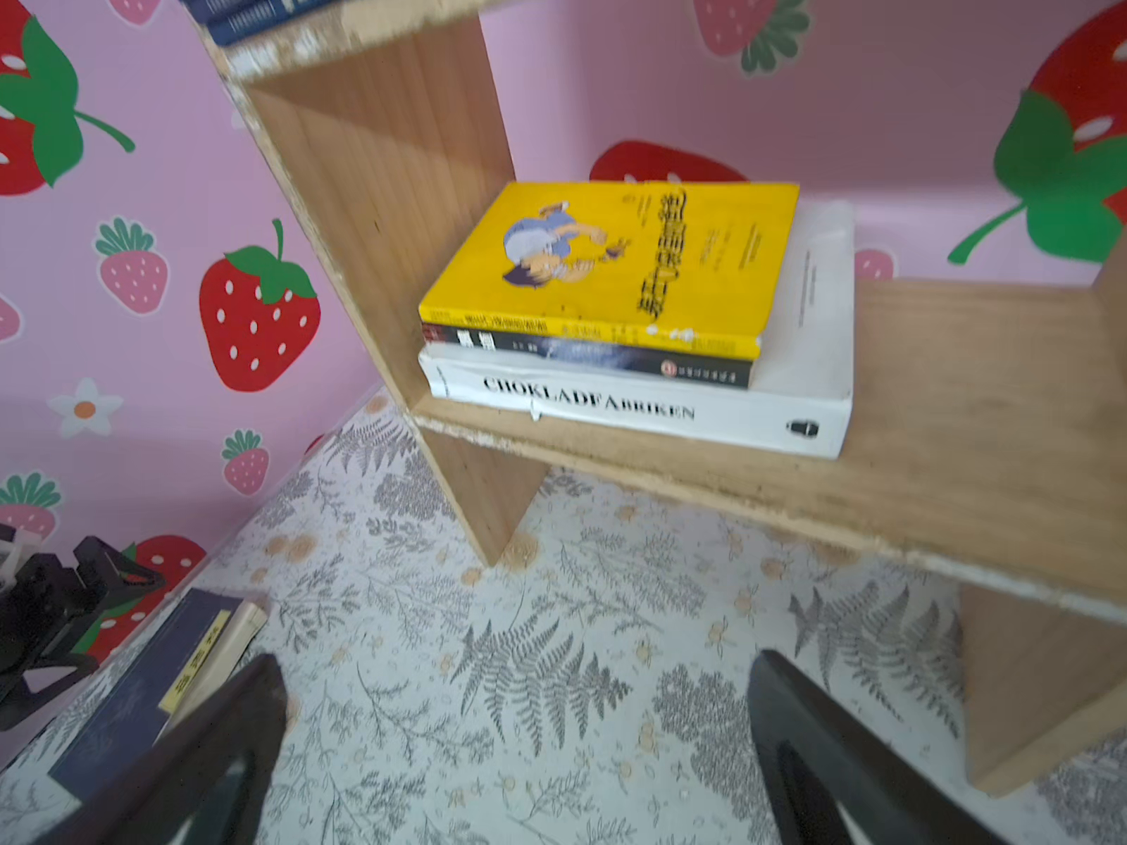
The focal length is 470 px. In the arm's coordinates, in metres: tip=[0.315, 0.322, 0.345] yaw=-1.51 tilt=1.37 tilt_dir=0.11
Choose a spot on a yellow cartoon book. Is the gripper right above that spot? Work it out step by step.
Yellow cartoon book: at (609, 255)
Spot straight below the gripper: below the image
Offset right in the image ≈ 0.058 m
Offset up in the image ≈ 0.244 m
Image right, in the arm's axes = (cos(yaw), sin(yaw)) = (cos(-1.51), sin(-1.51)) = (0.061, -0.998)
Image up, in the arm's axes = (-sin(yaw), cos(yaw)) = (0.998, 0.061)
Move = offset right · image right + offset up · image up = 0.058 · (0.061, -0.998) + 0.244 · (0.998, 0.061) = (0.247, -0.043) m
New position = tip + move = (0.315, 0.322) + (0.247, -0.043) = (0.562, 0.279) m
Distance to move = √(0.247² + (-0.043)²) = 0.251 m
Lined up (within 0.02 m)? 0.251 ≥ 0.02, so no
